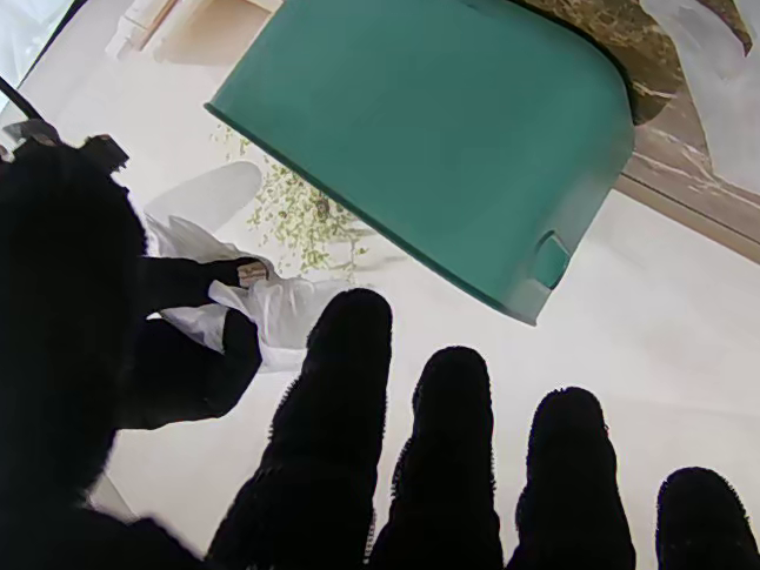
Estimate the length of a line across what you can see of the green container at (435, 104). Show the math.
Real size ≈ 14.5 cm
Edge pixels: (366, 221), (514, 2)
Apparent size = sqrt((514 - 366)^2 + (221 - 2)^2) = 264 px
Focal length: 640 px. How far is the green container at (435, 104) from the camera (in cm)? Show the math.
Depth = focal length * real size / apparent size = 640 * 14.5 / 264 = 35.2 cm
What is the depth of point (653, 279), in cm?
61.0
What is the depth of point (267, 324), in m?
0.348
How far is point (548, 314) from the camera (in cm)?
64.3
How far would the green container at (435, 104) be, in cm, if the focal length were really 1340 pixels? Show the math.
Depth = focal length * real size / apparent size = 1340 * 14.5 / 264 = 73.6 cm
